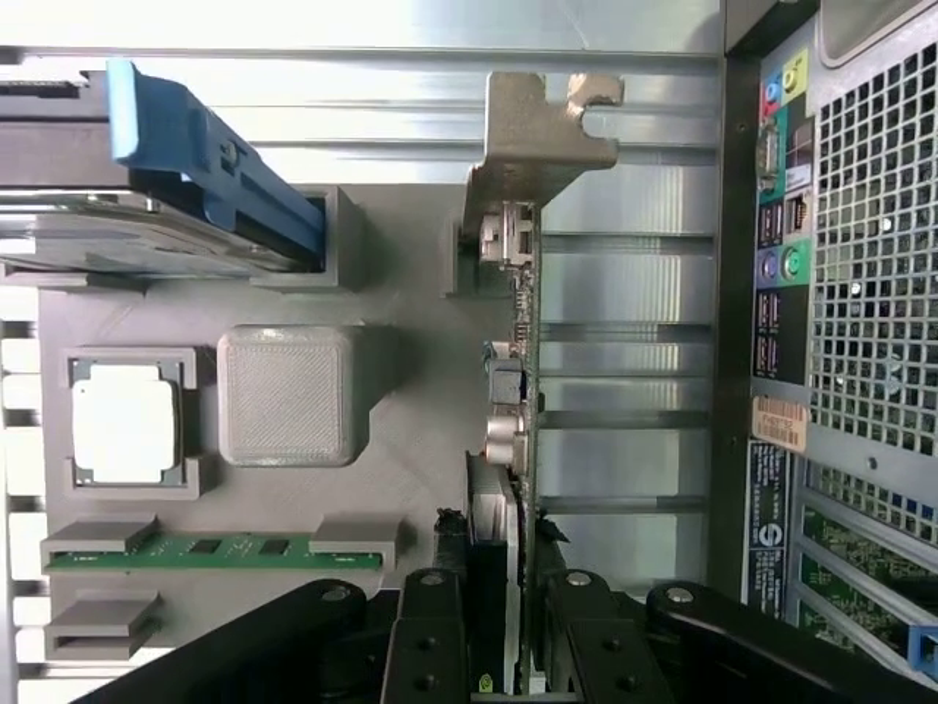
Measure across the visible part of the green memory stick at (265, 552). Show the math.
True size ≈ 11.2 cm
Edge pixels: (106, 552), (374, 552)
Apparent size = 374 − 106 = 268 px
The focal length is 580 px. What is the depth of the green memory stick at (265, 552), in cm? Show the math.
Distance from the camera = focal length × true size ÷ apparent size = 580 × 11.2 ÷ 268 = 24.2 cm
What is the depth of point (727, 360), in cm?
24.6
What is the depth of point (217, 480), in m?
0.26
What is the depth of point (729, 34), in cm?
23.5
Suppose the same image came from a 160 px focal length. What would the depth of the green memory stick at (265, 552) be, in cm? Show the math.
Distance from the camera = focal length × true size ÷ apparent size = 160 × 11.2 ÷ 268 = 6.7 cm
